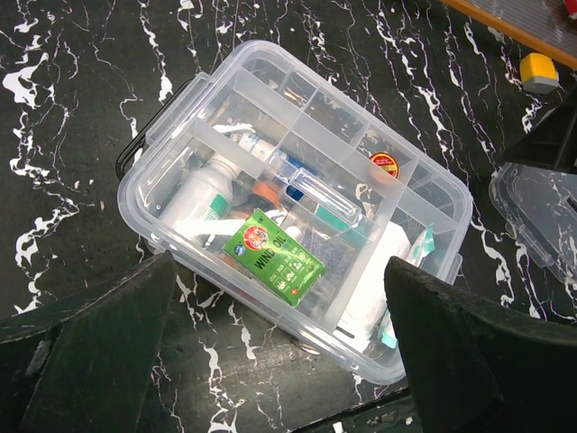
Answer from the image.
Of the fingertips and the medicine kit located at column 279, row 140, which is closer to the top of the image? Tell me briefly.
The medicine kit located at column 279, row 140 is nearer the top of the image than the fingertips.
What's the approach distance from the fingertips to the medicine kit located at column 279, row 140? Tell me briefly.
131 millimetres forward.
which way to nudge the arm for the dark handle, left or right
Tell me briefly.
It's left for the dark handle.
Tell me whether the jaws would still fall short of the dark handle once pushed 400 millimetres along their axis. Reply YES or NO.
NO
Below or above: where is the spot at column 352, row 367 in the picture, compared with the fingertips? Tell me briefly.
The spot at column 352, row 367 appears below the fingertips in the picture.
